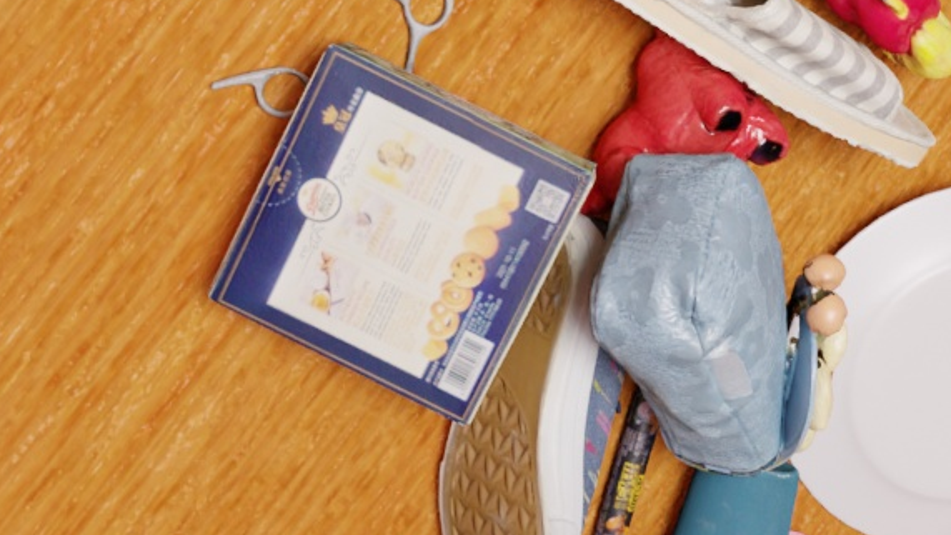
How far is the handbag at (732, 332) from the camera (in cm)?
79.0
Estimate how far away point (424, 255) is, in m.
0.737
